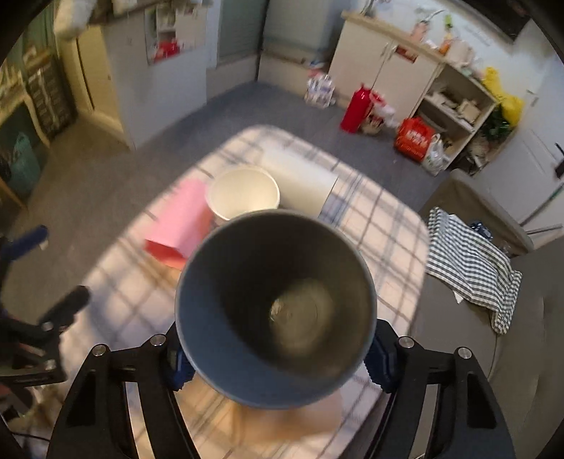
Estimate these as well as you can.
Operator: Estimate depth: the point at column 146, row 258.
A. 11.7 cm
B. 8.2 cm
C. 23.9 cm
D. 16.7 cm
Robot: C. 23.9 cm
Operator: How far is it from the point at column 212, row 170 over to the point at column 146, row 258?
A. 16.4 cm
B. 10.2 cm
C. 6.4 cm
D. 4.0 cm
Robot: A. 16.4 cm
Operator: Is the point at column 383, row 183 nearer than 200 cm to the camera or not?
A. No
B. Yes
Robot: B. Yes
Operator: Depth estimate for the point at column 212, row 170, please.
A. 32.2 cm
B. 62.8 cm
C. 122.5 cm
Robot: A. 32.2 cm
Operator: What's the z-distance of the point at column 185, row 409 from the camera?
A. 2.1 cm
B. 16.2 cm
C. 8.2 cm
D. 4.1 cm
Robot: B. 16.2 cm
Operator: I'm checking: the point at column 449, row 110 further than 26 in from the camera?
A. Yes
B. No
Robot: A. Yes
